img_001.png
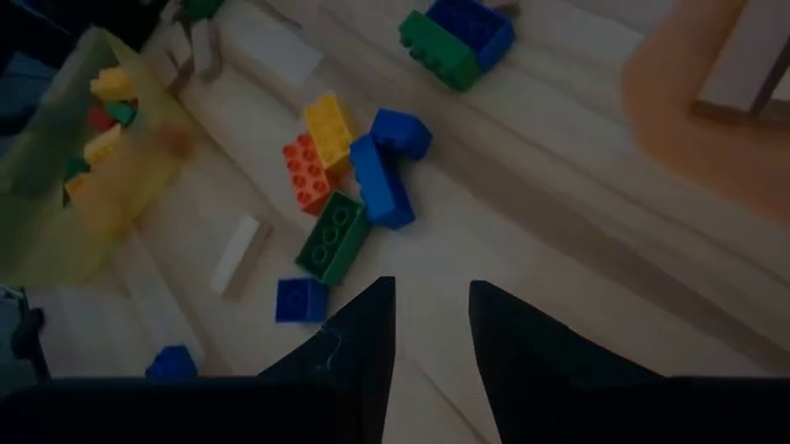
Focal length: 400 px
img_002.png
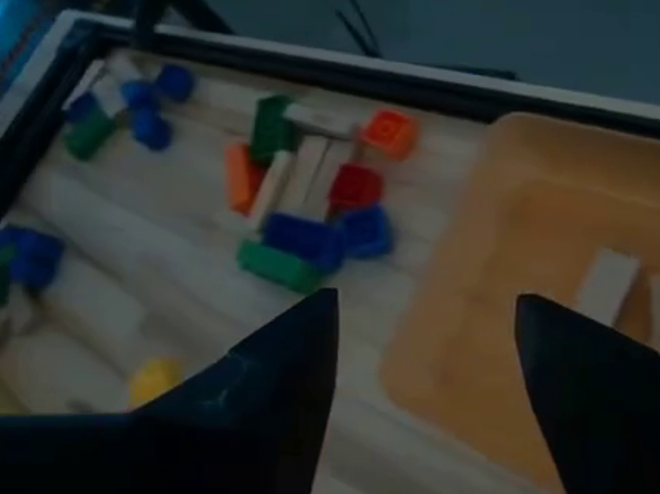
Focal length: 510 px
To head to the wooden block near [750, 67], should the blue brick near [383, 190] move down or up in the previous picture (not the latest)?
up
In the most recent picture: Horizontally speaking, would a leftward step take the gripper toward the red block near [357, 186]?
yes
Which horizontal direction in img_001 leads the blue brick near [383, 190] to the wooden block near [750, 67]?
right
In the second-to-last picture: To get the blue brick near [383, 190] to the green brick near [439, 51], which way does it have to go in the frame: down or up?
up
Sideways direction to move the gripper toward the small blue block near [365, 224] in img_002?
left
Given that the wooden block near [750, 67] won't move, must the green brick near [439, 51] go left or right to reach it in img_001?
right
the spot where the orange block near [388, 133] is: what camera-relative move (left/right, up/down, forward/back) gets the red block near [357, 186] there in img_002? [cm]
right 2.4 / up 4.2 / forward 0.8
